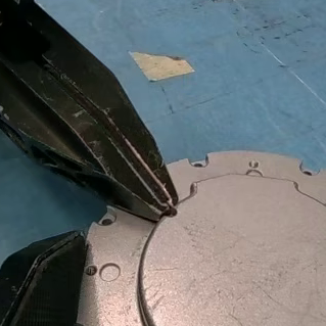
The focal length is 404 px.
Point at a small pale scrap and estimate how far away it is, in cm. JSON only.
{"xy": [160, 66], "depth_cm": 21.0}
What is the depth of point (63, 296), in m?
0.082
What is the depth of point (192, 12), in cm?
24.1
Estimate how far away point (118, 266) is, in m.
0.094
